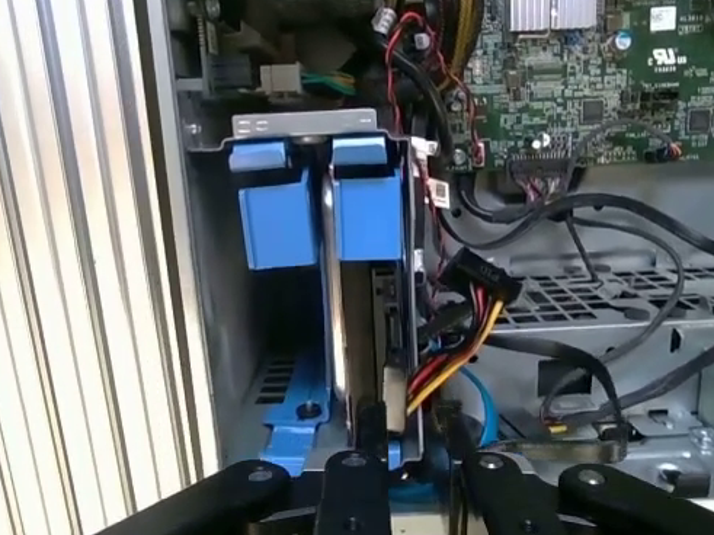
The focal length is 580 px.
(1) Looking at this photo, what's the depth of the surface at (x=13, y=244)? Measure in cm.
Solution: 34 centimeters.
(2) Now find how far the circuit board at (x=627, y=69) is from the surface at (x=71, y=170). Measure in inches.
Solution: 12 inches.
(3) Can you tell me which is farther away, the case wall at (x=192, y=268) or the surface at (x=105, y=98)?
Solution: The surface at (x=105, y=98).
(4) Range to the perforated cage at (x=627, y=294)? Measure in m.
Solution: 0.29 meters.
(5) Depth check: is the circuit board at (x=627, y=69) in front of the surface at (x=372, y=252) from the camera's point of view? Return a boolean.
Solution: False
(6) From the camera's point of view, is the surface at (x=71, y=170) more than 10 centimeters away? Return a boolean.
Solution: True
